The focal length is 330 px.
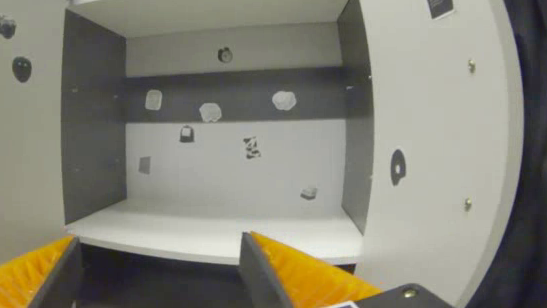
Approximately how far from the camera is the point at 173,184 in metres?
0.717

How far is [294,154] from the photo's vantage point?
705 mm

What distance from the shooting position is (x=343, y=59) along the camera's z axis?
0.637m

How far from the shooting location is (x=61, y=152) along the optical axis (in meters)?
0.432

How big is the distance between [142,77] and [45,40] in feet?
1.057

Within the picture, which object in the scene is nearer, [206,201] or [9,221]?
[9,221]

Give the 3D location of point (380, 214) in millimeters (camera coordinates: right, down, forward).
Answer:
(135, 85, 376)

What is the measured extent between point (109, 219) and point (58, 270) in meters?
0.517

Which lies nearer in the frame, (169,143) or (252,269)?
(252,269)

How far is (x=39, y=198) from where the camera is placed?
0.377m

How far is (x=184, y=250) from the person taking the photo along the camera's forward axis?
498 mm

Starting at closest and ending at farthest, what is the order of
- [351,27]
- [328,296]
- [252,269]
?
[328,296]
[252,269]
[351,27]

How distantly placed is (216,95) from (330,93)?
252mm

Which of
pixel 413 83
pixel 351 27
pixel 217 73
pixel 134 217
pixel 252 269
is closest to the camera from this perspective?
pixel 252 269

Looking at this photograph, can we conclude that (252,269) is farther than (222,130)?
No

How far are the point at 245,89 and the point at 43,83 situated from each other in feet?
1.376

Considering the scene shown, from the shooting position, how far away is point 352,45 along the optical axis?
543 mm

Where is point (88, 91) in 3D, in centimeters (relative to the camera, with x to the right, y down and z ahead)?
(-33.8, -12.8, 50.6)

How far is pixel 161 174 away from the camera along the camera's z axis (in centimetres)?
71.5

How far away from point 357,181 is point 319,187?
5.54 inches

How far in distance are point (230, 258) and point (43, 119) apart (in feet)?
1.267

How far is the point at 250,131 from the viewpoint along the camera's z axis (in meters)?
0.697

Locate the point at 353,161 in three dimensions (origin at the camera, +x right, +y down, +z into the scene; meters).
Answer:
(0.158, 0.020, 0.619)
